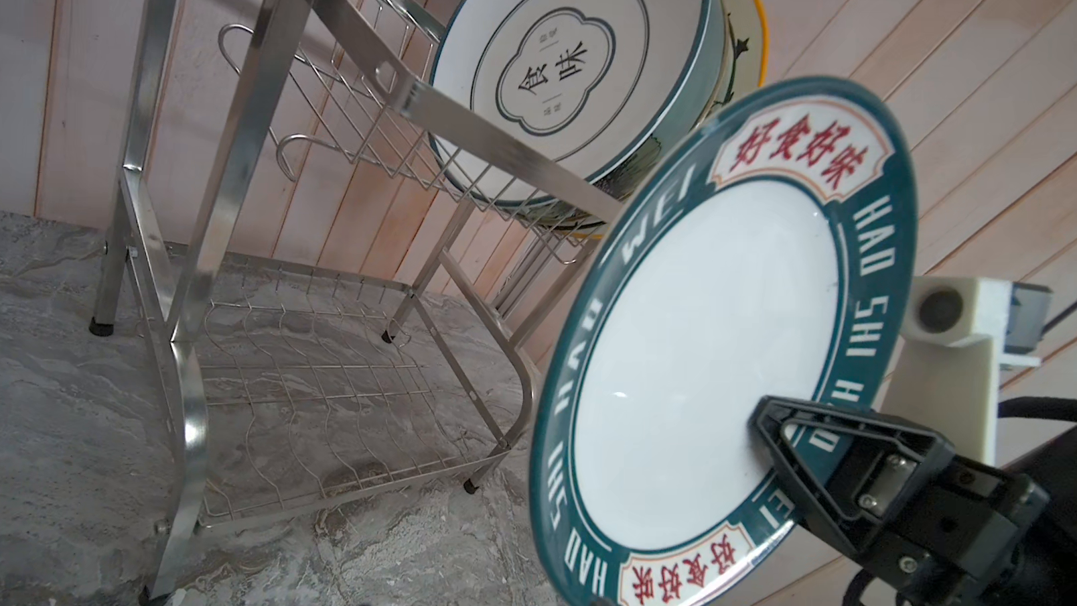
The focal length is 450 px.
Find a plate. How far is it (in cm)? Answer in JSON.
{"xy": [743, 294], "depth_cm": 17.9}
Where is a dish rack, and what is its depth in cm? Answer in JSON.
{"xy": [291, 352], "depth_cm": 49.3}
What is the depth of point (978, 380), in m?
0.21
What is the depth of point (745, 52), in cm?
30.5
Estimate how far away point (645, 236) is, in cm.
13.1
